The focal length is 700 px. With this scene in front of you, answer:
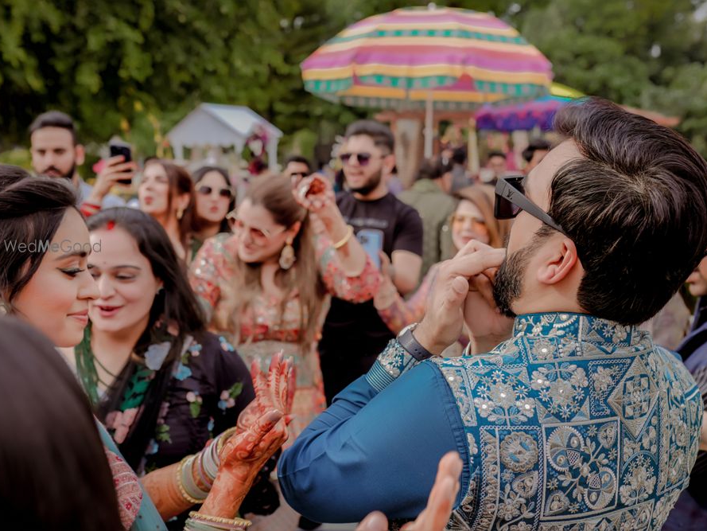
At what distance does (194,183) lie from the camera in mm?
5128

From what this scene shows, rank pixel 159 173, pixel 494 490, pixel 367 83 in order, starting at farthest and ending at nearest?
pixel 367 83
pixel 159 173
pixel 494 490

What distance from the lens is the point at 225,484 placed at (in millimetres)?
1588

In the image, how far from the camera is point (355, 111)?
868 inches

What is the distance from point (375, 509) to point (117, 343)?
141cm

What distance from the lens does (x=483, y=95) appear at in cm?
944

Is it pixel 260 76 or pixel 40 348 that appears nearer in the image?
pixel 40 348

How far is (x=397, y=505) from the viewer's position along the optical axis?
130 cm

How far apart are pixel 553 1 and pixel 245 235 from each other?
2465 cm

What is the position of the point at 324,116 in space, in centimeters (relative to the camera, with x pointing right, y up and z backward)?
(-93, 469, -2214)

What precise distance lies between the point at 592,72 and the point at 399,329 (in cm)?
2171

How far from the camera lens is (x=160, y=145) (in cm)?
1022

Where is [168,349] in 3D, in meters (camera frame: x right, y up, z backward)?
(-0.63, -0.28, -2.36)

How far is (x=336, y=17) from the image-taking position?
2081cm

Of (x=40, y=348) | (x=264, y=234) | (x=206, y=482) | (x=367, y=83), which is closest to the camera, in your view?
(x=40, y=348)

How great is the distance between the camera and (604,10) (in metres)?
24.5

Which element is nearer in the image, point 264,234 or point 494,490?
point 494,490

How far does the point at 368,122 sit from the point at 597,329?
3.95 m

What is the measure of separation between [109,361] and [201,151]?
440 inches

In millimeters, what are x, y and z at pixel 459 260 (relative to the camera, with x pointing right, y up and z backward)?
(232, 10, -1548)

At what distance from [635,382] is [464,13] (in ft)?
24.4

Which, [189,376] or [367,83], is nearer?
[189,376]

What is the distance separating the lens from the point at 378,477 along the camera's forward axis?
1.29 metres
